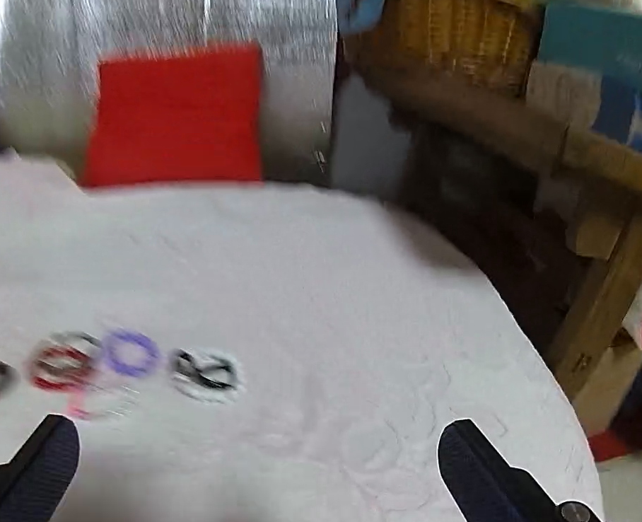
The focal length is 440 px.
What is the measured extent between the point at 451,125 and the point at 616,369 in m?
0.579

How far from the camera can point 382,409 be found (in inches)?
14.43

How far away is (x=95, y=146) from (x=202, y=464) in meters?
0.821

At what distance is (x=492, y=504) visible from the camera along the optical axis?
0.256 ft

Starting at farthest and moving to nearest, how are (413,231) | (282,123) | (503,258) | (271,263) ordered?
1. (282,123)
2. (503,258)
3. (413,231)
4. (271,263)

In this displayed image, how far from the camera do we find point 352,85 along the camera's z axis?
1.086 meters

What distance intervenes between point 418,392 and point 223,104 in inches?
30.99

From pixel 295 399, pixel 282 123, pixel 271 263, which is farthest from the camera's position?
pixel 282 123

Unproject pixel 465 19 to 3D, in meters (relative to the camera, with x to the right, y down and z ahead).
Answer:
(0.255, -0.402, 0.623)

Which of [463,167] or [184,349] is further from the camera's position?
[463,167]

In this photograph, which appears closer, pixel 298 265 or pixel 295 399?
pixel 295 399

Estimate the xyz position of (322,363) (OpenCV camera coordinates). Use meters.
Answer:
(0.003, 0.098, 0.409)

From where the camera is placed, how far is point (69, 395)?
1.045 ft

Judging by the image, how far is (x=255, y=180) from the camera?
94.5 cm

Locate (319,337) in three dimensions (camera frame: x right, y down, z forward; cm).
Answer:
(-0.1, 7.8, 44.3)

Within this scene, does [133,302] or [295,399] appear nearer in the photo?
[295,399]

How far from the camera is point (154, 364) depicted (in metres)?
0.370

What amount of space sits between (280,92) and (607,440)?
46.53 inches

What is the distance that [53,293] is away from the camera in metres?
0.440

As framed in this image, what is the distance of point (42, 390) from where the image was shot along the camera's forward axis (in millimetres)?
315

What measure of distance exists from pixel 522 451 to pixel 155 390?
1.100 ft

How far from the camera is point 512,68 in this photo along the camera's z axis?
2.153 feet

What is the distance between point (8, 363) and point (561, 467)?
21.14 inches
